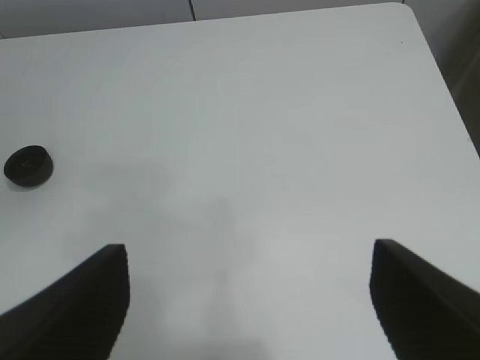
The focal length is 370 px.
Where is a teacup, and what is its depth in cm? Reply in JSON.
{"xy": [28, 166], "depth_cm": 42.5}
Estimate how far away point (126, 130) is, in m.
0.467
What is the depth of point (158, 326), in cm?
33.5
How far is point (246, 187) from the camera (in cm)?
41.0
